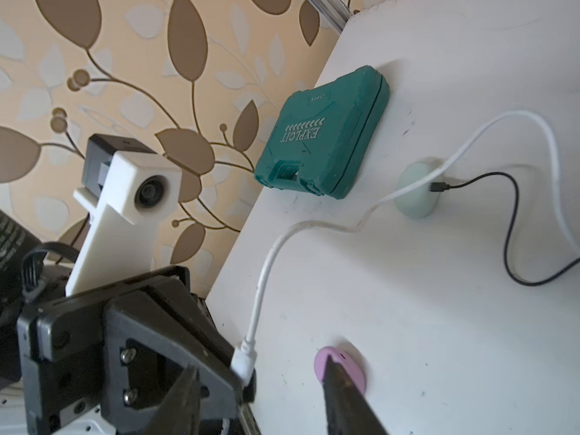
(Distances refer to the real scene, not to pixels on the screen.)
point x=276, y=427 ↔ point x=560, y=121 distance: 42.5 cm.
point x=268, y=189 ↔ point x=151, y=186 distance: 49.7 cm.
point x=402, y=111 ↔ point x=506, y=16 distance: 13.6 cm.
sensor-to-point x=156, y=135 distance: 58.4 cm.
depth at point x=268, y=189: 64.6 cm.
